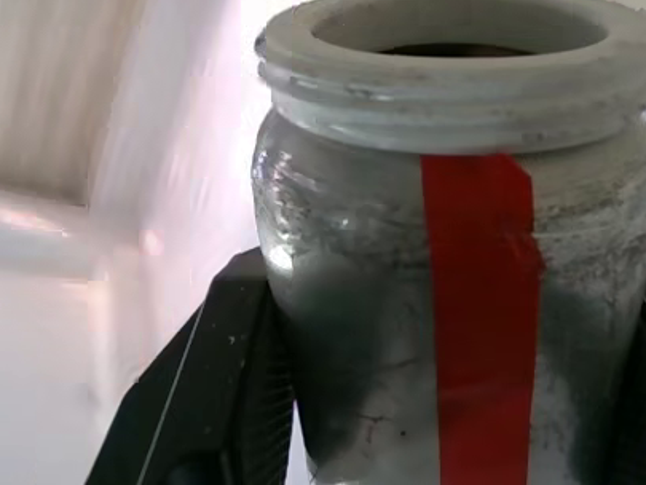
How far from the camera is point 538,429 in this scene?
66 mm

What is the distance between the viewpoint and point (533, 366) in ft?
0.202

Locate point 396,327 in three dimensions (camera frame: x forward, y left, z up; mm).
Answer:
(62, -7, -8)

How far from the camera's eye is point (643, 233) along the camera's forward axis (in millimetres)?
59

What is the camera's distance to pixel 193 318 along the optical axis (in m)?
0.074

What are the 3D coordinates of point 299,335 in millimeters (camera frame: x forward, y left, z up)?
(72, 3, -10)

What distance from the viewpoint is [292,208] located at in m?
0.064

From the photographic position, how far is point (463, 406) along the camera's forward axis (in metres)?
0.065

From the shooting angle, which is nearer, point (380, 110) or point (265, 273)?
point (380, 110)

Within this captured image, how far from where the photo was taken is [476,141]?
0.181 ft

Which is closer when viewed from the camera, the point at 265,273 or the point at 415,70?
the point at 415,70

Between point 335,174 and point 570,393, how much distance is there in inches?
1.33

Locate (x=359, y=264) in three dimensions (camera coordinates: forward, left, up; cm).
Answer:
(6.1, -0.4, -0.2)

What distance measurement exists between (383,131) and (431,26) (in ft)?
0.075

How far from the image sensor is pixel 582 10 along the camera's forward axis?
0.066 metres

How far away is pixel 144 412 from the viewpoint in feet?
0.212

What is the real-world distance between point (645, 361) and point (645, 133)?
25mm

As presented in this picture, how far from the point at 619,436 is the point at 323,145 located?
0.050m
